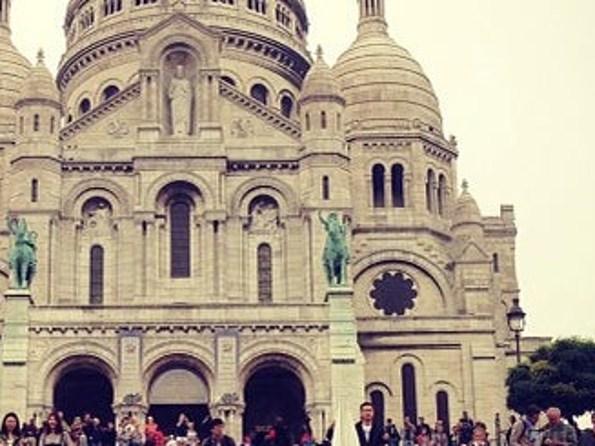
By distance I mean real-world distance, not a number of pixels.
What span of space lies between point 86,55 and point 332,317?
26.6m

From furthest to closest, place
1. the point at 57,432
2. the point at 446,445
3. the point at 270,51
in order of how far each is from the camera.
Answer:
1. the point at 270,51
2. the point at 446,445
3. the point at 57,432

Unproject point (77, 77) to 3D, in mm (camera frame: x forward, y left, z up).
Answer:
(66762, 11415, 7574)

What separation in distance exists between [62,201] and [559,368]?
20.8 m

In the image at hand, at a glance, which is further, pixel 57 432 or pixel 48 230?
pixel 48 230

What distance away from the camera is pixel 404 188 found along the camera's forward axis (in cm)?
6119

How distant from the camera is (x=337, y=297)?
46.4 meters

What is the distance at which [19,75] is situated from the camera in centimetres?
6478

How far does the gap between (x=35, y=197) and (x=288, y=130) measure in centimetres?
1091

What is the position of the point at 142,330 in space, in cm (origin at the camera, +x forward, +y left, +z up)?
(4595, 550, -383)

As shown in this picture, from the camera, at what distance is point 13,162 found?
51.9 m

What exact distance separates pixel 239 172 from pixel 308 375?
10.2 m

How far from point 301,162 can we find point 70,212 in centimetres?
948

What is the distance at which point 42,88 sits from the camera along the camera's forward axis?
5332 cm

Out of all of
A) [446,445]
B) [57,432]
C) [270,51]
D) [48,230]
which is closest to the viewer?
[57,432]

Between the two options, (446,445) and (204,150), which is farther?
(204,150)

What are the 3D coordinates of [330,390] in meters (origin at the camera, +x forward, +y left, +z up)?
(45.46, -1.13, -5.83)

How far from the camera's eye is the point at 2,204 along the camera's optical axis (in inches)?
2345

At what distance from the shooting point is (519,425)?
67.3 ft

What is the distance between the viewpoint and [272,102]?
212ft

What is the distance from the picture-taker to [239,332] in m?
46.1

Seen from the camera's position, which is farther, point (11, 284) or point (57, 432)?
point (11, 284)

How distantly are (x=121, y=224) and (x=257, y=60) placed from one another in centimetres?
1757
